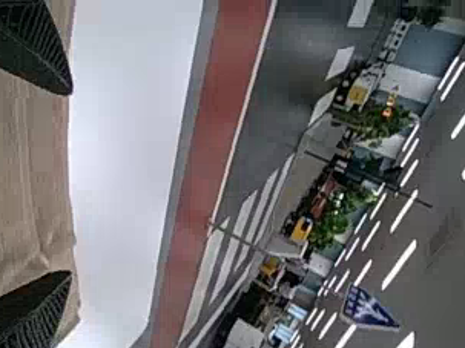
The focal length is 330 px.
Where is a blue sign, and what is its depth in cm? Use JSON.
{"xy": [364, 313], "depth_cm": 296.2}
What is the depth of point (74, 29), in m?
0.295
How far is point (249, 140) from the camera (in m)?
3.745
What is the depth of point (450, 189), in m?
5.792
